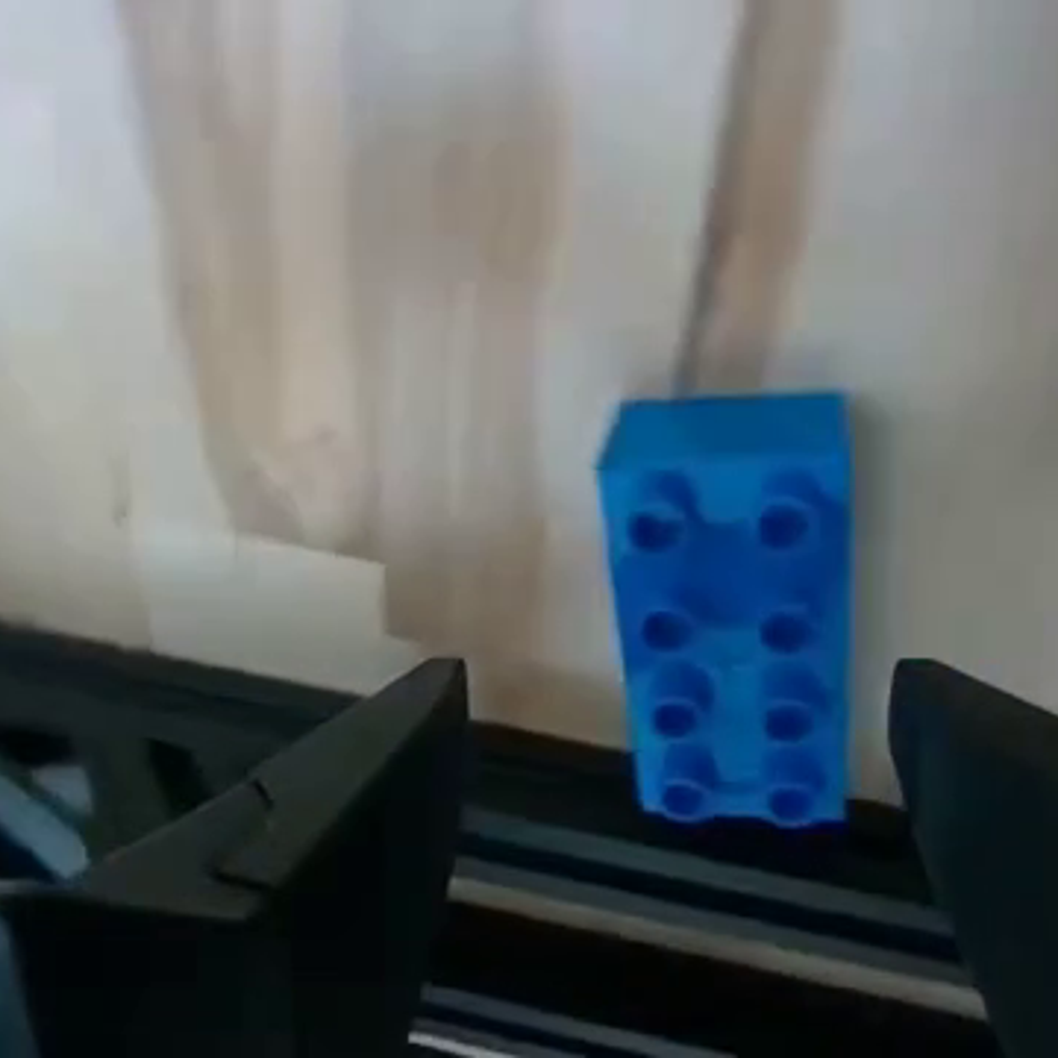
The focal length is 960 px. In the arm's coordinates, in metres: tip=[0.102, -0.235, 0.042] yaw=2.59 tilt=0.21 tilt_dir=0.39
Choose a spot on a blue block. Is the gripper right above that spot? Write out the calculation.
Blue block: at (727, 601)
Where the gripper would land: (677, 596)
Offset right in the picture ≈ 0.006 m
Offset up in the picture ≈ -0.001 m
Picture right, in the arm's axes = (cos(yaw), sin(yaw)) = (cos(2.59), sin(2.59)) = (-0.852, 0.524)
Picture up, in the arm's axes = (-sin(yaw), cos(yaw)) = (-0.524, -0.852)
Move = offset right * picture right + offset up * picture up = 0.006 * (-0.852, 0.524) + (-0.001) * (-0.524, -0.852) = (-0.005, 0.004) m
Target = tip + move = (0.102, -0.235) + (-0.005, 0.004) = (0.097, -0.231) m
Distance to move = sqrt((-0.005)^2 + 0.004^2) = 0.006 m
Lined up (within 0.02 m)? 0.006 < 0.02, so yes
